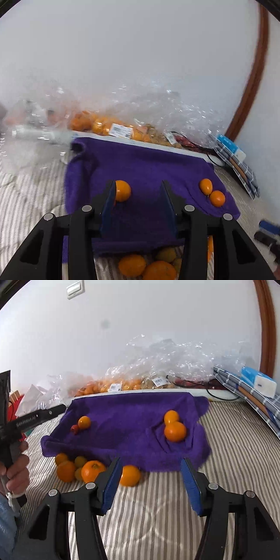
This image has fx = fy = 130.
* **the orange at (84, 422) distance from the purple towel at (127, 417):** 4.3 inches.
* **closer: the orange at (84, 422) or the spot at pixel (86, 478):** The spot at pixel (86, 478).
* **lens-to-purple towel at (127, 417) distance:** 13.0 inches.
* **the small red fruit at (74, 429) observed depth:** 12.0 inches.
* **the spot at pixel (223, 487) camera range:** 5.9 inches.
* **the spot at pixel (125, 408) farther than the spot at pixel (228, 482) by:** 8.5 inches.
